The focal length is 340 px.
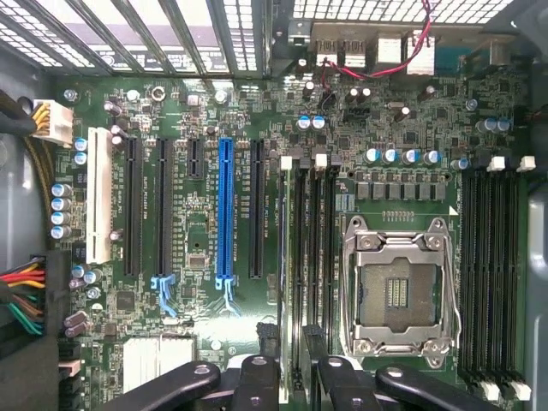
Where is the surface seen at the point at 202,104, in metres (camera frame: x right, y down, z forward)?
(-0.047, -0.070, 0.226)

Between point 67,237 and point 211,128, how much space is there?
0.12m

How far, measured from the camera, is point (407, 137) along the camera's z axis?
228 mm

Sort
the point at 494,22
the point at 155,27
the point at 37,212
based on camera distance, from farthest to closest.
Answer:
the point at 37,212, the point at 494,22, the point at 155,27

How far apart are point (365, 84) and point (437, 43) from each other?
0.05 meters

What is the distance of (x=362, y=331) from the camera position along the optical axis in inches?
8.76

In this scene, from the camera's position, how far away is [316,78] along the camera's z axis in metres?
0.23

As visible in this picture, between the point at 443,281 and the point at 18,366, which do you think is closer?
the point at 18,366

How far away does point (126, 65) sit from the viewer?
210 millimetres

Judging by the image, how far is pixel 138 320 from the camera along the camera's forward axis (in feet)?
0.74

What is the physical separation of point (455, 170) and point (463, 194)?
0.02 meters

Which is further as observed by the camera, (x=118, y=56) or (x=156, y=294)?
(x=156, y=294)

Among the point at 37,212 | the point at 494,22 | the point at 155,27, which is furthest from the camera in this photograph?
the point at 37,212

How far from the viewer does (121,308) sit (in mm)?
224

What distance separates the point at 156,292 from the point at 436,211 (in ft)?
0.65

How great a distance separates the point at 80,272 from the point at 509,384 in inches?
11.31

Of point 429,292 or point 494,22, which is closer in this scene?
point 494,22

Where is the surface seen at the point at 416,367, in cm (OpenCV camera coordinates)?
(9.8, 10.9, 22.9)

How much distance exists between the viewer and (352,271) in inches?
8.88

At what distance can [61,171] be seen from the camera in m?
0.22

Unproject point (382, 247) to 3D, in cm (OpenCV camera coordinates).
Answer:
(7.2, 2.5, 22.3)

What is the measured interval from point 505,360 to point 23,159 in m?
0.34

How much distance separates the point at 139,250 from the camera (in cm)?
22.2
